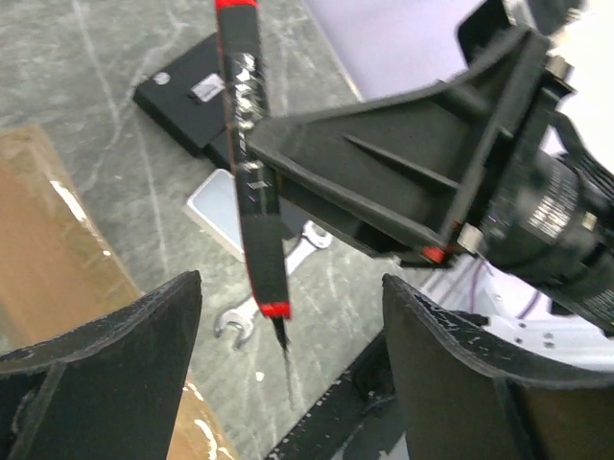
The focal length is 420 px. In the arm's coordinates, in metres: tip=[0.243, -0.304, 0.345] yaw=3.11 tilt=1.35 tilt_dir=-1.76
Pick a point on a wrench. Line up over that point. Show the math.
Wrench: pixel (239, 315)
Where the gripper would land: (271, 290)
Error right in the image ≈ 0.127 m, ignoring height (the point only appears left of the landing spot because of the viewpoint)
Error up in the image ≈ 0.062 m, ignoring height (the point only appears below the landing spot because of the viewpoint)
Image right, in the arm's axes = (cos(yaw), sin(yaw)) = (cos(3.11), sin(3.11)) = (-1.000, 0.032)
Image up, in the arm's axes = (-sin(yaw), cos(yaw)) = (-0.032, -1.000)
Move = error right × image right + error up × image up = 0.127 × (-1.000, 0.032) + 0.062 × (-0.032, -1.000) = (-0.129, -0.058) m
New position = tip + move = (0.243, -0.304) + (-0.129, -0.058) = (0.114, -0.362) m
Distance to move = √((-0.129)² + (-0.058)²) = 0.141 m
Already lined up (within 0.02 m)? 0.141 ≥ 0.02, so no
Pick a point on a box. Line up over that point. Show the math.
Box: pixel (44, 268)
Where the gripper would land: (271, 290)
Error right in the image ≈ -0.075 m
Error up in the image ≈ 0.030 m
Image right, in the arm's axes = (cos(yaw), sin(yaw)) = (cos(3.11), sin(3.11)) = (-1.000, 0.032)
Image up, in the arm's axes = (-sin(yaw), cos(yaw)) = (-0.032, -1.000)
Move = error right × image right + error up × image up = -0.075 × (-1.000, 0.032) + 0.030 × (-0.032, -1.000) = (0.074, -0.032) m
New position = tip + move = (0.243, -0.304) + (0.074, -0.032) = (0.317, -0.336) m
Distance to move = √(0.074² + (-0.032)²) = 0.081 m
Already lined up (within 0.02 m)? 0.081 ≥ 0.02, so no
